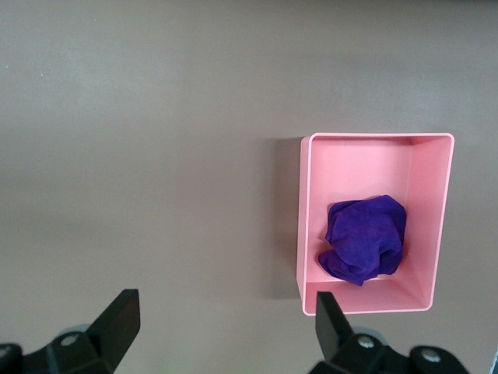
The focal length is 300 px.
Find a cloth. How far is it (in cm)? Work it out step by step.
Pixel: (366, 229)
Endpoints: (354, 283), (373, 198)
Span in the image = sqrt((373 - 354)^2 + (283 - 198)^2) = 87 px
Physical span ≈ 17.3 cm
Distance = focal length * physical span / span in the image = 300 * 17.3 / 87 = 59.7 cm
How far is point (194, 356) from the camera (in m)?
0.66
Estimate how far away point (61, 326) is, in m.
0.62
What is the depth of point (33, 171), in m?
0.56
